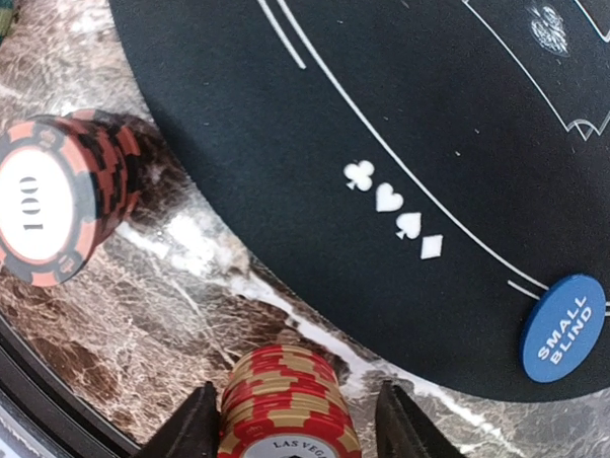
1. From this vantage point, how far off is the spot at pixel [53, 98]?
A) 15 cm B) 9 cm C) 6 cm D) 24 cm
B
2. Find the depth of the spot at pixel [86, 58].
A) 9 cm B) 23 cm C) 14 cm
A
3. How far is the spot at pixel [424, 66] from where the picture was taken?
A) 6 cm B) 9 cm
B
